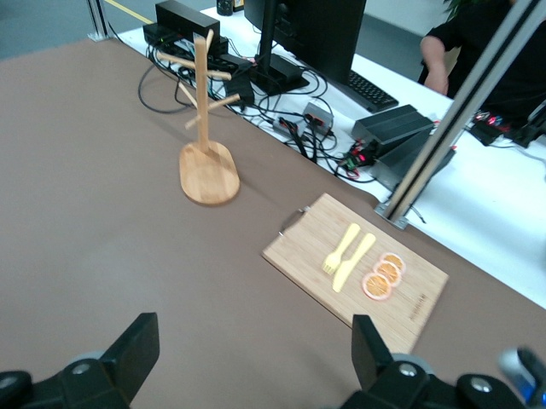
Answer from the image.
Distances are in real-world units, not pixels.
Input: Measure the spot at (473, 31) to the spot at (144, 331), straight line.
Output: Approximately 168.8 centimeters
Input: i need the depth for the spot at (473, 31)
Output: Approximately 135.4 centimeters
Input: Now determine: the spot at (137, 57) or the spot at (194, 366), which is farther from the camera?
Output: The spot at (137, 57)
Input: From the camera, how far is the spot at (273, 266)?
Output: Approximately 68.3 centimeters
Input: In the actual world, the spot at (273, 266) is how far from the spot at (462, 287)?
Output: Approximately 41.9 centimeters
